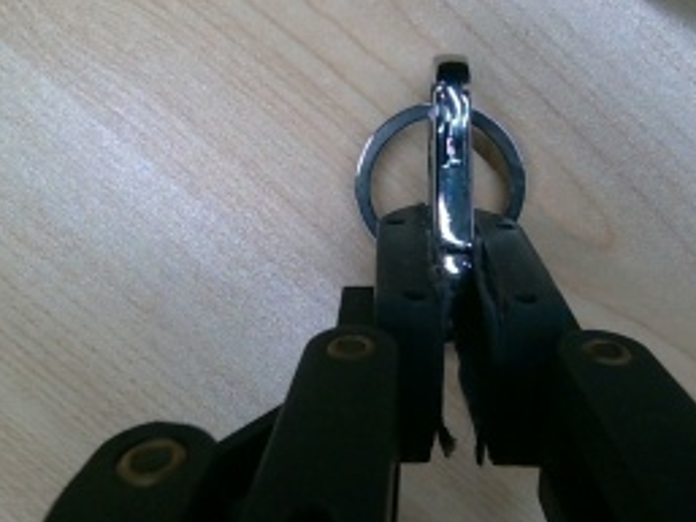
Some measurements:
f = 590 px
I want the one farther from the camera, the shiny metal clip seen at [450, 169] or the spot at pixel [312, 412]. shiny metal clip seen at [450, 169]
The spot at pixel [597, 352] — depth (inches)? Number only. 2.8
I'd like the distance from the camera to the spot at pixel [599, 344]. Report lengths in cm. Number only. 7.1
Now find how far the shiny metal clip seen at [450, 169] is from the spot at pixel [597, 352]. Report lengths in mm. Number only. 33
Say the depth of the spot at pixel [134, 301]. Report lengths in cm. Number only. 11.9
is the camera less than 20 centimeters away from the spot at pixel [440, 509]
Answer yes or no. yes
